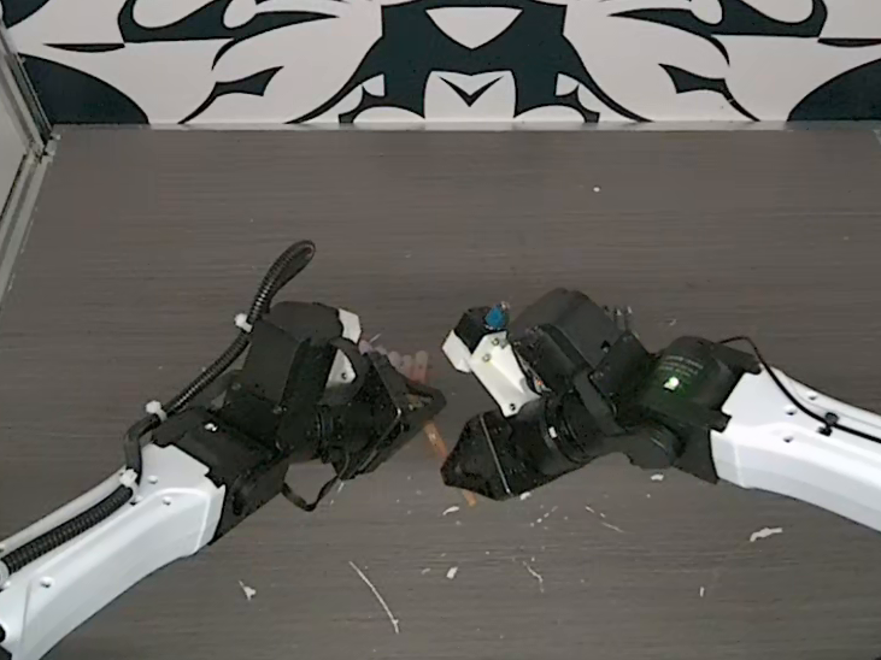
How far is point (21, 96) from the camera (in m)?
1.199
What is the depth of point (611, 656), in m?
0.813
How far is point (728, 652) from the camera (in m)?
0.819
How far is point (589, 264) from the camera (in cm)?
109.7
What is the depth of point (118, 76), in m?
1.214
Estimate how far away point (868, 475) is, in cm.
49.7
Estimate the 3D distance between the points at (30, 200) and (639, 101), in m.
0.826
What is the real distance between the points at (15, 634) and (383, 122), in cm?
88.2
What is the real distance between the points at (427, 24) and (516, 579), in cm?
65.9
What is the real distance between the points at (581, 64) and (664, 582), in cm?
65.4
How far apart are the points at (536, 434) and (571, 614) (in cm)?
26.9
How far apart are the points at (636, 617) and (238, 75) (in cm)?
80.9
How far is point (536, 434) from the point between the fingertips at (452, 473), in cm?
13.0
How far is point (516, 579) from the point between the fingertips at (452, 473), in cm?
16.4
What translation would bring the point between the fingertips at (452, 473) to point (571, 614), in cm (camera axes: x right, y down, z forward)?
11.1, 14.8, 6.6
